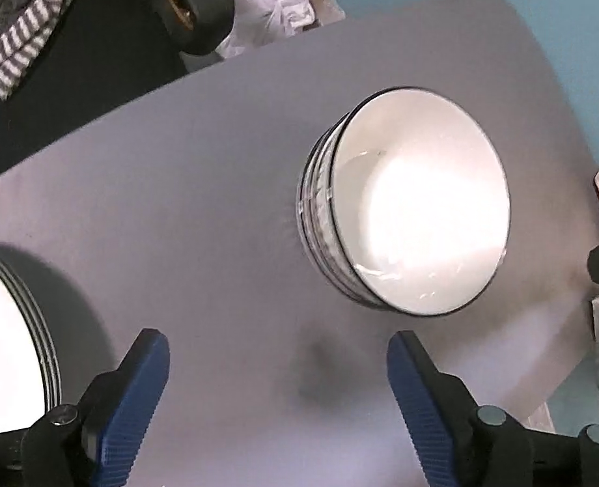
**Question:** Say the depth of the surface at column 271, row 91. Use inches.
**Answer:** ~10.3in

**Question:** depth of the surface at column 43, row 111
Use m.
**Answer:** ~0.426m

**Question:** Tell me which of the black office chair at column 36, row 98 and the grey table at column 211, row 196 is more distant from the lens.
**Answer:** the black office chair

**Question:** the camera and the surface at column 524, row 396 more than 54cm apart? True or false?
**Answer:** false

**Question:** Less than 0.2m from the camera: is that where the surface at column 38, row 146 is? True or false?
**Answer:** false

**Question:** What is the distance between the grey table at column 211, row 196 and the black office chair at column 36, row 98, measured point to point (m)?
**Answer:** ~0.378m

